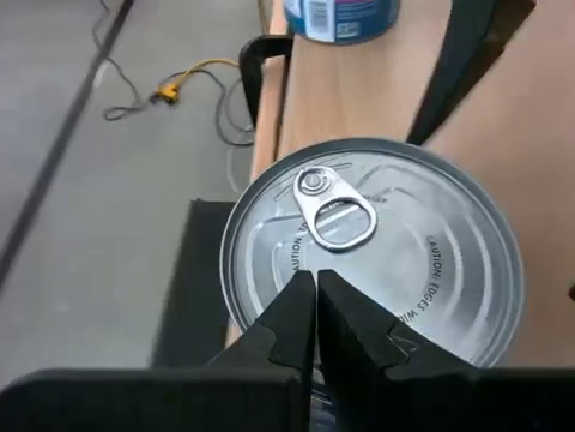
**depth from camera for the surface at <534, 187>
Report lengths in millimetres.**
183 millimetres

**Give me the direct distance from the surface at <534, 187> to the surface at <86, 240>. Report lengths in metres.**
1.452 metres

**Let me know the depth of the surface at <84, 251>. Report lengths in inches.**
53.1 inches

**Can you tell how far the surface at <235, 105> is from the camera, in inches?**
63.3 inches

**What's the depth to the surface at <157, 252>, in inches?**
51.9 inches

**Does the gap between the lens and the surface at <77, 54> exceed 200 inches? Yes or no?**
No

